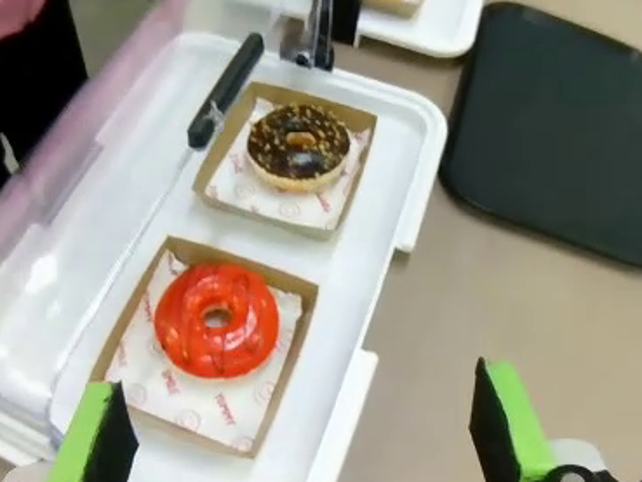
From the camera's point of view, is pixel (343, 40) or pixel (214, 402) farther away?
pixel (343, 40)
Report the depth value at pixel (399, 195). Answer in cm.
57 cm
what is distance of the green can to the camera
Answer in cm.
This image doesn't seem to have a green can in it.
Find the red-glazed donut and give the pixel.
(216, 321)
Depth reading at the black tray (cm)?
65 cm
